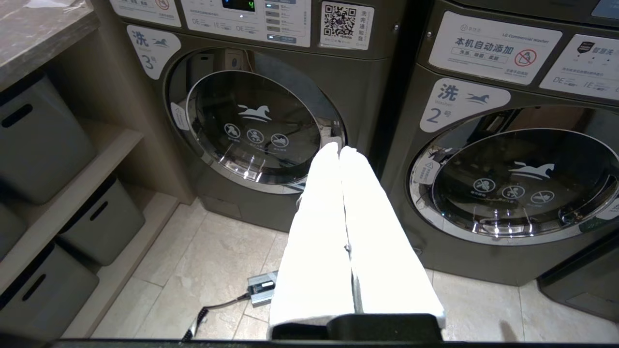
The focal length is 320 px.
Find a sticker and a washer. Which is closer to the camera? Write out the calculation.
Sticker: at (495, 50), depth: about 57.2 cm
Washer: at (499, 178), depth: about 82.6 cm
Depths: 57.2 < 82.6
Closer to the camera: sticker
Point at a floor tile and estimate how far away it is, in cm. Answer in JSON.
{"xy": [480, 302], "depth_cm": 121.0}
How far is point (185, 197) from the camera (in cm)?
138.5
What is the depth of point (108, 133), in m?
1.073
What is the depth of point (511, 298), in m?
1.221
